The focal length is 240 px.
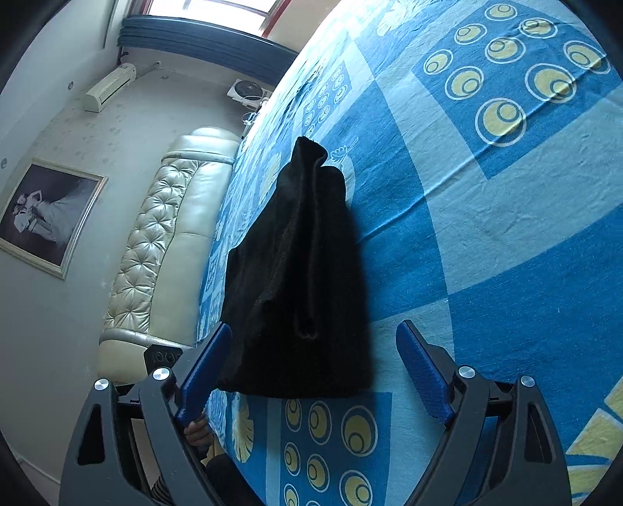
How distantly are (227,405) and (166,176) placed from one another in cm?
151.9

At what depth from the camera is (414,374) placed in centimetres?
8.6

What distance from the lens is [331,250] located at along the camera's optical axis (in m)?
0.153

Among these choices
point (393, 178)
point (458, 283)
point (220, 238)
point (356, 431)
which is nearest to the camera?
point (458, 283)

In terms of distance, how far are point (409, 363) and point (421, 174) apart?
0.357ft

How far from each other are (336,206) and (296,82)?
75.0 cm

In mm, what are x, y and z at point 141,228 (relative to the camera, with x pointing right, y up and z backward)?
(-1036, 189, -1145)

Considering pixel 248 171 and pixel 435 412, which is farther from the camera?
pixel 248 171

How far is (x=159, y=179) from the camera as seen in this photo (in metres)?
1.312

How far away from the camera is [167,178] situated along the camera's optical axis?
4.329 feet

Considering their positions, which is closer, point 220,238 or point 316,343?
point 316,343

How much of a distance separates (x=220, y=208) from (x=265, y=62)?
201.1cm

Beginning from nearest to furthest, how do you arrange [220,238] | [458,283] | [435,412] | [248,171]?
[435,412] → [458,283] → [248,171] → [220,238]

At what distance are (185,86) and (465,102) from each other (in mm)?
3087

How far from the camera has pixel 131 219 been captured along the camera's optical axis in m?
1.284

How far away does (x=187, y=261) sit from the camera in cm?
114.6

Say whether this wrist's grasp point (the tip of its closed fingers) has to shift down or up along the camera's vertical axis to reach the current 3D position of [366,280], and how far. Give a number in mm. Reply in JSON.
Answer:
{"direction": "up", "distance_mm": 23}

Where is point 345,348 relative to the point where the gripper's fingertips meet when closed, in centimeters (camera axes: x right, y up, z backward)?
(1.6, -1.4, -0.1)

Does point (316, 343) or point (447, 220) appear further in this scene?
point (316, 343)

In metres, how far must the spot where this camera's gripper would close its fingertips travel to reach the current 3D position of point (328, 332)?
0.009

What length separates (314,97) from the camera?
394mm

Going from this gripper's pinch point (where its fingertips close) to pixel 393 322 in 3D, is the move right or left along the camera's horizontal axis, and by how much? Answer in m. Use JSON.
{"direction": "right", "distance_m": 0.043}

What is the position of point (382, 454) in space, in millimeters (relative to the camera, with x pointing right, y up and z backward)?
(39, -111, -99)

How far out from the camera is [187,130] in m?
1.755

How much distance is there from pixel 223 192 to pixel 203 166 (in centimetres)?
27.5

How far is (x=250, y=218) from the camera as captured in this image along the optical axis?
1.845 ft

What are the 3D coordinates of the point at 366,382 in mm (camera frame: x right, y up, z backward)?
(31, -74, -129)
